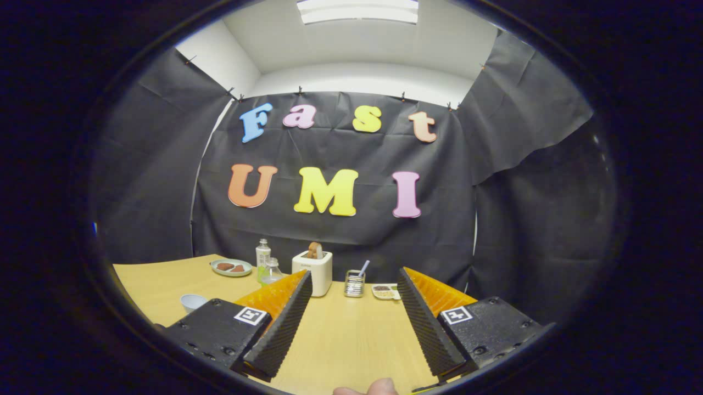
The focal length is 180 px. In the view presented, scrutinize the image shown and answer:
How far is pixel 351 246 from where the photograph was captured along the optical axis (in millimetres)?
880

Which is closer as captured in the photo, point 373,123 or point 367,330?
point 367,330

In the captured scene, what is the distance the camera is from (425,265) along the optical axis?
33.25 inches

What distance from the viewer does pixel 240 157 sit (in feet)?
3.120

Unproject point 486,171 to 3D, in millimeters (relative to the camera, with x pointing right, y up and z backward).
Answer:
(697, 179, -744)

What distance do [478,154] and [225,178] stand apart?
1.566 m

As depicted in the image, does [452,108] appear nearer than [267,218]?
No

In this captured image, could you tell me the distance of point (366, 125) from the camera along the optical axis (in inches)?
40.85

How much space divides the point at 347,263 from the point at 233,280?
573mm

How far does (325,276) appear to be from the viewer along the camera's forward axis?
621 millimetres

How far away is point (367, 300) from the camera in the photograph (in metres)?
0.557

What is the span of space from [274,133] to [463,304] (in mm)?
1265

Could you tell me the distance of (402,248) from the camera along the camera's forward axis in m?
0.875

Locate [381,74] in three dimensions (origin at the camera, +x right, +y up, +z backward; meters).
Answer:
(0.266, 1.521, -1.361)

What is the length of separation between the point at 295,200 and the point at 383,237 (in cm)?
52.2

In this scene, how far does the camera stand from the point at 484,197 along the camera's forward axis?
772 mm

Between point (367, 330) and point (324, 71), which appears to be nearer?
point (367, 330)
